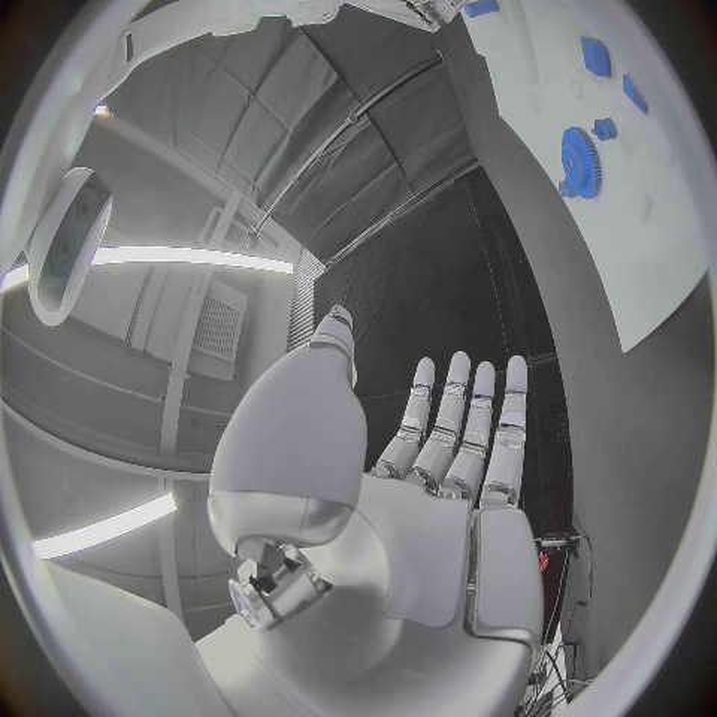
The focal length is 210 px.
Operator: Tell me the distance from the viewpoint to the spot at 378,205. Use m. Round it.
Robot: 1.12 m.
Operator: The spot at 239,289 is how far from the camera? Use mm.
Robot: 2077 mm.
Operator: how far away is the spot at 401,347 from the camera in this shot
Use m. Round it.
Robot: 0.89 m.
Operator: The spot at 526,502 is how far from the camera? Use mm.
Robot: 537 mm.
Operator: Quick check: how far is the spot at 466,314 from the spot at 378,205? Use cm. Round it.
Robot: 79 cm.
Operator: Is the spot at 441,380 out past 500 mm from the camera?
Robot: Yes.
